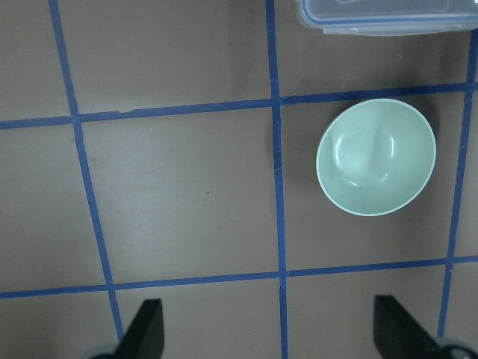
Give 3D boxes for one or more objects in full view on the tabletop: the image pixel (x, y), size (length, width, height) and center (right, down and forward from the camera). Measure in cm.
light green bowl: [376, 157], [13.2, 11.9, 5.3], [16.0, -2.7, 41.7] cm

